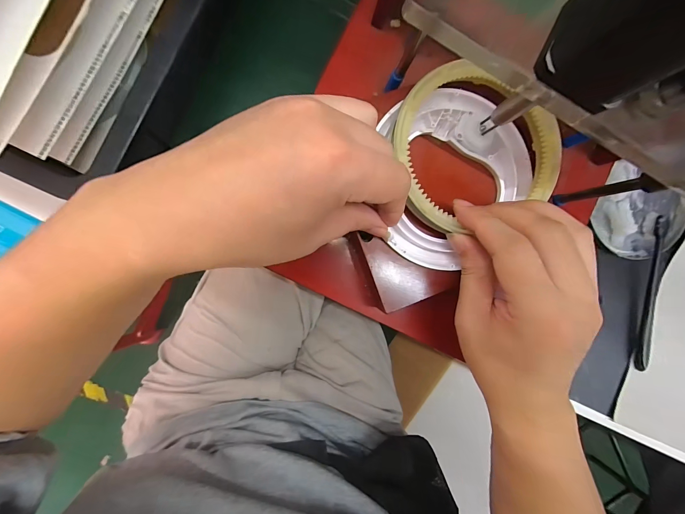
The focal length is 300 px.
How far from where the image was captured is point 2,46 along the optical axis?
13.9 centimetres

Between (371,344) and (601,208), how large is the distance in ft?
1.11

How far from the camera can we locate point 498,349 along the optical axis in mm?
185

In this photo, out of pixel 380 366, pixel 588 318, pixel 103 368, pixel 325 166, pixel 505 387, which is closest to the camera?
pixel 325 166

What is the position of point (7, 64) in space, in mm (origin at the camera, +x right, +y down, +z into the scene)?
(-160, -92, 142)

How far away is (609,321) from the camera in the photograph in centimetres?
35.2

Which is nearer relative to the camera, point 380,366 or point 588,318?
point 588,318

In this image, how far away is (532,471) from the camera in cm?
22.4

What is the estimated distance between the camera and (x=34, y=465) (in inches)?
7.34

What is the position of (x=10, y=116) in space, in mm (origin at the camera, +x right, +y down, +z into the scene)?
(-170, -72, 152)

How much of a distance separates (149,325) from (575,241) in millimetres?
965

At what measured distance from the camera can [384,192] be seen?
15.3 centimetres

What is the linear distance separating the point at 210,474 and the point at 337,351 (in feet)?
0.67

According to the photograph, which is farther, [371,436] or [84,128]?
[371,436]

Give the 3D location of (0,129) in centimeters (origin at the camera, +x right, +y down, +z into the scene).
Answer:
(-17.4, -6.5, 15.1)

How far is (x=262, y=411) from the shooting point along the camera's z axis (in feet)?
1.23

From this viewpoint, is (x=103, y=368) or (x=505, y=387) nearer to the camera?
(x=505, y=387)

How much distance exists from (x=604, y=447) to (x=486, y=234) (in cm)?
141.7

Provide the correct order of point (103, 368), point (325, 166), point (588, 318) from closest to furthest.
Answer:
point (325, 166) < point (588, 318) < point (103, 368)

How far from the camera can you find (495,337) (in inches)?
7.30

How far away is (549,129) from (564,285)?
121mm

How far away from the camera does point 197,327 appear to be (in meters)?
0.39

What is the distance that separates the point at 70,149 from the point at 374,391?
416mm
